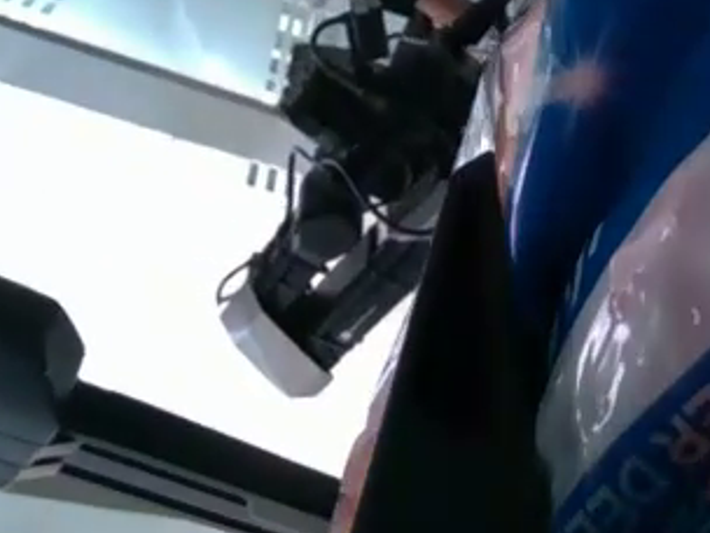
Query: Measure the straight-line distance from the spot at <304, 531> to the spot at <281, 482>. In meters, please.
Result: 0.030 m
Query: Measure the straight-line distance from the spot at <117, 421> to the spot at <405, 260>.
a) 0.105 m
b) 0.207 m
c) 0.407 m
Result: c)
Query: Measure the straight-line distance from the spot at <57, 372> to the spot at <169, 464>.
a) 0.036 m
b) 0.071 m
Result: b)
